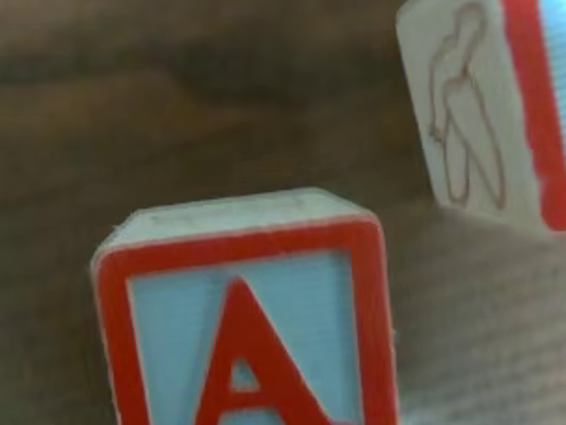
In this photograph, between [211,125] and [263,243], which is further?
[211,125]

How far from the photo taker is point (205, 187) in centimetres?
8.9

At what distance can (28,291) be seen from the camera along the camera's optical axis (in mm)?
87

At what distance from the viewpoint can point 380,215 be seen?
0.306 feet

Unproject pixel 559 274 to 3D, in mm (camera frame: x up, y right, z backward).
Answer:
(-10, 43, -98)

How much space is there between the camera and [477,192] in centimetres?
7.7

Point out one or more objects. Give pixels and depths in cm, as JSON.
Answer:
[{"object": "block", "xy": [248, 353], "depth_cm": 6.2}]

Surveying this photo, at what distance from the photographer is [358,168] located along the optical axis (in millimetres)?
92

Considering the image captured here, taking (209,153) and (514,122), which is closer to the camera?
(514,122)

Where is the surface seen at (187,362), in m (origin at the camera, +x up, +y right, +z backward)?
(-0.015, -0.010, -0.061)

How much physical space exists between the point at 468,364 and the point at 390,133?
39mm

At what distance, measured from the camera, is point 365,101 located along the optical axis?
0.298 feet

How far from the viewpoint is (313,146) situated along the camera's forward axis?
0.297 feet

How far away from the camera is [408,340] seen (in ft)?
0.316

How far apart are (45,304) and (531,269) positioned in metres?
0.075

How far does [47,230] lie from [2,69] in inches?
0.92

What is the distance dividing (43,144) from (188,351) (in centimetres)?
4.2
